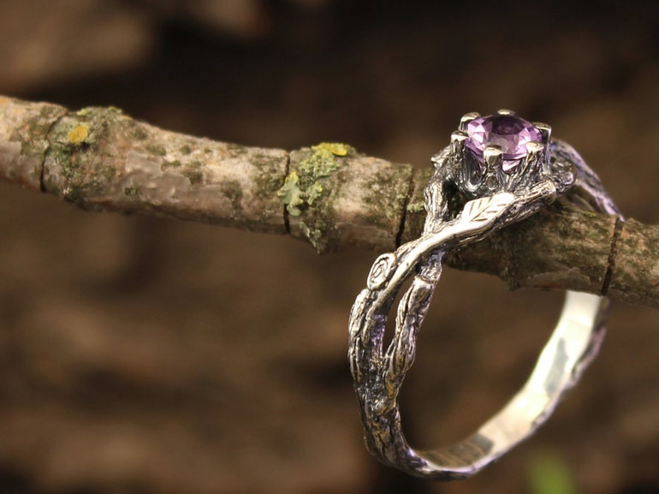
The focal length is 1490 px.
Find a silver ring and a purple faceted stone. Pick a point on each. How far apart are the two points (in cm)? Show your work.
Silver ring: pixel (463, 216), depth ≈ 9.0 cm
Purple faceted stone: pixel (501, 138), depth ≈ 9.3 cm
Difference across the image ≈ 0.5 cm
Depth difference = 9.3 - 9.0 = 0.3 cm
Straight-line distance = √(difference across the image² + depth difference²) = √(0.5² + 0.3²) = 0.6 cm
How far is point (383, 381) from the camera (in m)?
0.093
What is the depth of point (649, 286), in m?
0.091
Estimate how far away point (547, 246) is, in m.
0.091
